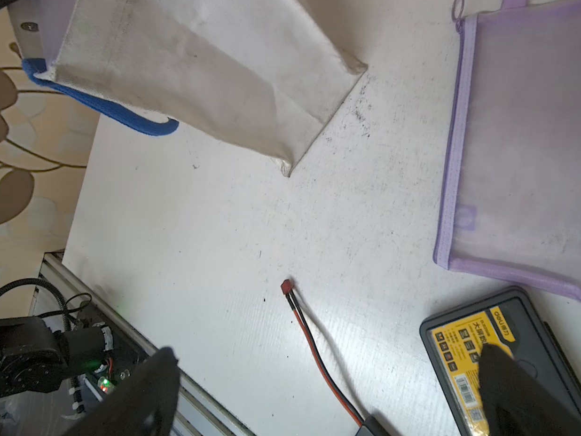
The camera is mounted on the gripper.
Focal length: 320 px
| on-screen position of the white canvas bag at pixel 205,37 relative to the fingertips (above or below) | above |
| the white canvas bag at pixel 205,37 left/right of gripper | left |
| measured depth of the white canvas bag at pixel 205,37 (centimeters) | 25.7 |
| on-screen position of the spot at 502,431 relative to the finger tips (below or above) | below |
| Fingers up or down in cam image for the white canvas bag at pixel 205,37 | up |
